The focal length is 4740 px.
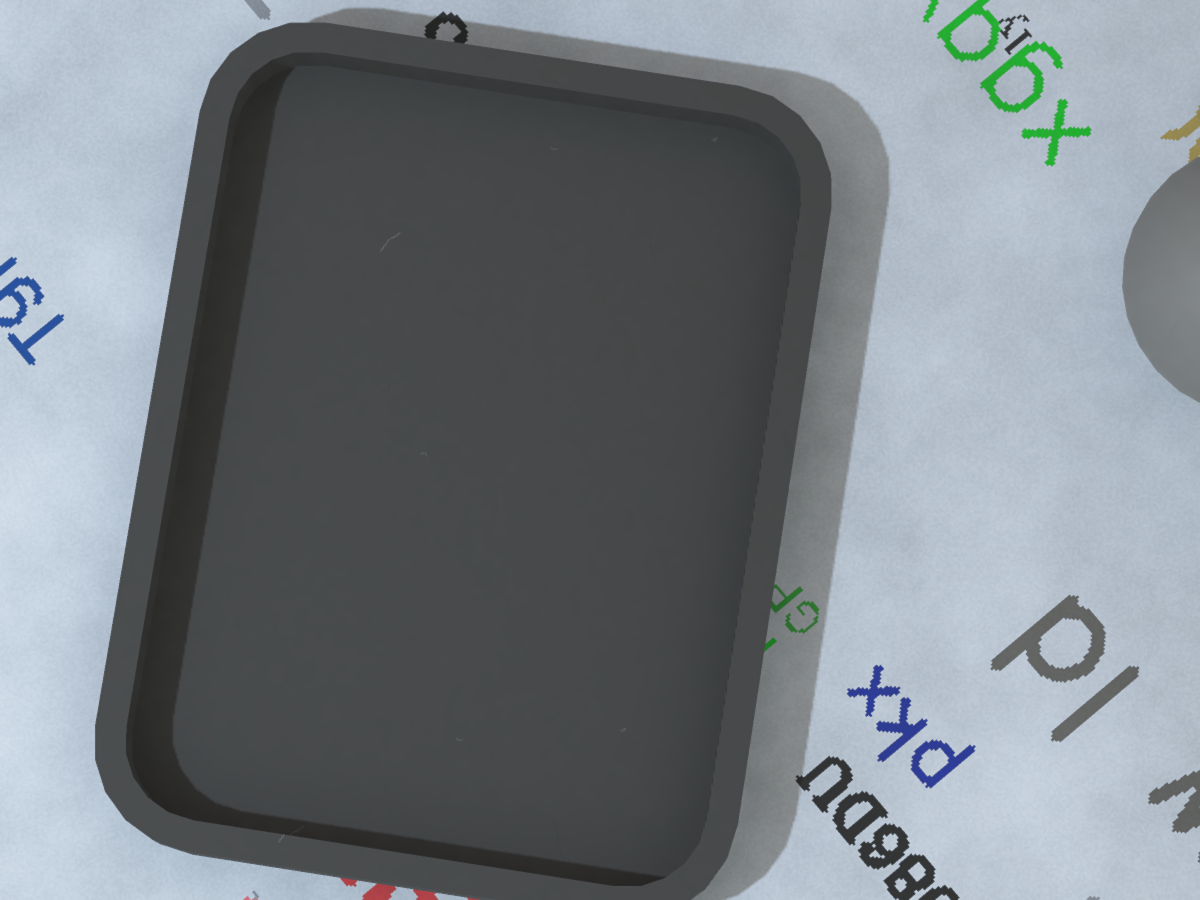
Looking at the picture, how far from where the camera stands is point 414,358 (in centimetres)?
117.7

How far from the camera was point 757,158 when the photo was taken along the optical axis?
1184mm

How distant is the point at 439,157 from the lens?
1.184 metres

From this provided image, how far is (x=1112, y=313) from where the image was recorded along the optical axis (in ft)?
3.876

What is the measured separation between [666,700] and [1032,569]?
0.097 meters

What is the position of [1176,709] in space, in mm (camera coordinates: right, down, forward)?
(142, 64, 1168)

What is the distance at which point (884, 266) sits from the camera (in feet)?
3.881

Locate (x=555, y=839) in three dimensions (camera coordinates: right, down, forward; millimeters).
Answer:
(-11, 95, 1161)

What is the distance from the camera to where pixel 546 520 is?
1171 mm

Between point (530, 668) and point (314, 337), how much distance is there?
99 mm

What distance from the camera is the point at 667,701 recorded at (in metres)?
1.166

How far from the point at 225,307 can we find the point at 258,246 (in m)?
0.017

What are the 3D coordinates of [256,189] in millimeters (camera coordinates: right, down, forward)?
(-86, -65, 1183)

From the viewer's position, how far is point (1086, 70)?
1.190 m

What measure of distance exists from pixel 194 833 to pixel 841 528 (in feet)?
0.579

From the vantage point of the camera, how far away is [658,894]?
114.3cm

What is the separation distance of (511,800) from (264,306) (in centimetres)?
13.7

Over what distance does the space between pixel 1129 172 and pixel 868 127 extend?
0.217 ft
